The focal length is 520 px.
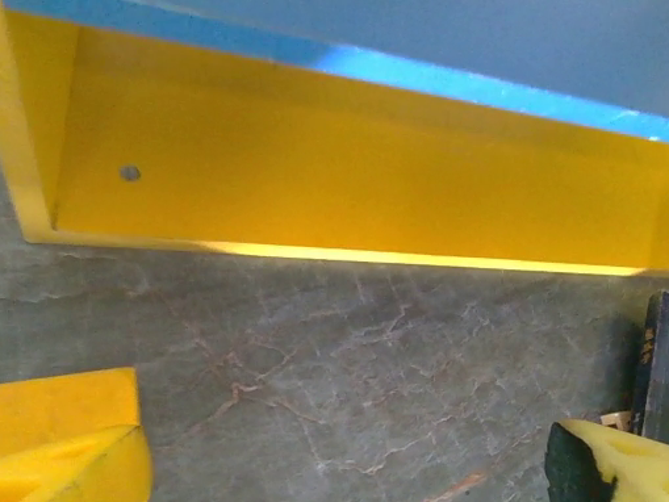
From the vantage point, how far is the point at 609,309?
0.356 metres

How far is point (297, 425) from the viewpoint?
0.802 feet

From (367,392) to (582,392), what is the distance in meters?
0.146

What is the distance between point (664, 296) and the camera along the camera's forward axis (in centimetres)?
34.2

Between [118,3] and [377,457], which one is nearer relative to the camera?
[118,3]

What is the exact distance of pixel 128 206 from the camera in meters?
0.252

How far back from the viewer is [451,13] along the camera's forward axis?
7.49 inches

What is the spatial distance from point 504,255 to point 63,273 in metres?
0.250

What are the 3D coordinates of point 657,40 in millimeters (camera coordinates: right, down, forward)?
(155, -101, 245)

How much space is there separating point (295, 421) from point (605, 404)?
20.1 cm

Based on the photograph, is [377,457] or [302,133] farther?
[302,133]

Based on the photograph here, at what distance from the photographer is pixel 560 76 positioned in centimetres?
19.7

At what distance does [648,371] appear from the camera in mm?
309

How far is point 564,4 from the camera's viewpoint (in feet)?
0.743

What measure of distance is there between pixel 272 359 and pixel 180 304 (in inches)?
2.06

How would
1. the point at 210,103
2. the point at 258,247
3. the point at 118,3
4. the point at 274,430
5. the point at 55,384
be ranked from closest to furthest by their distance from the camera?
the point at 118,3, the point at 55,384, the point at 274,430, the point at 258,247, the point at 210,103

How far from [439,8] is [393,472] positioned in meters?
0.206

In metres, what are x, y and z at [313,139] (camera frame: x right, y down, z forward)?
(-0.013, -0.067, 0.314)

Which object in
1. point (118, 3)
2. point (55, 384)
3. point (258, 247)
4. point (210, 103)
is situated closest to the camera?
point (118, 3)

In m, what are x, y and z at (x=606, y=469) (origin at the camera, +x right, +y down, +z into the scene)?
(0.039, 0.031, 0.072)

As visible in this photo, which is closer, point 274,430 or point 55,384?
point 55,384

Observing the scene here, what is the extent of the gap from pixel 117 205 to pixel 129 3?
5.17 inches

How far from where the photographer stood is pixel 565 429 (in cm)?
8.5
